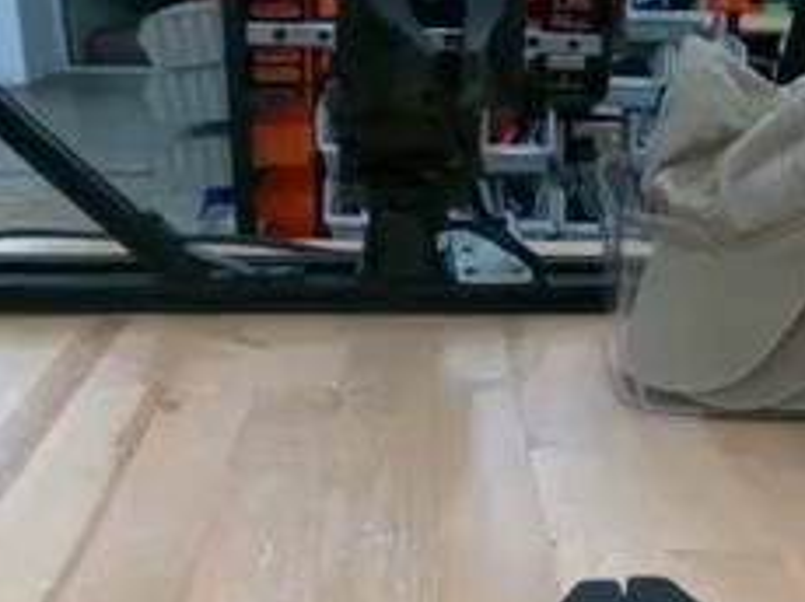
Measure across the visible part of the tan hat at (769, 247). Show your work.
Real size: about 15.2 cm
Edge pixels: (751, 371), (795, 80)
Apparent size = sqrt((795 - 751)^2 + (371 - 80)^2) = 294 px
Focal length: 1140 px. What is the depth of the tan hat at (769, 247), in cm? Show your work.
Distance from the camera = focal length * real size / apparent size = 1140 * 15.2 / 294 = 58.9 cm
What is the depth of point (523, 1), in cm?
54.1
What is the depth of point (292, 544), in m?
0.46
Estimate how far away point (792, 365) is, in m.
0.58
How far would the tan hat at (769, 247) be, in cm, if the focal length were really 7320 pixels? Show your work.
Distance from the camera = focal length * real size / apparent size = 7320 * 15.2 / 294 = 378.4 cm
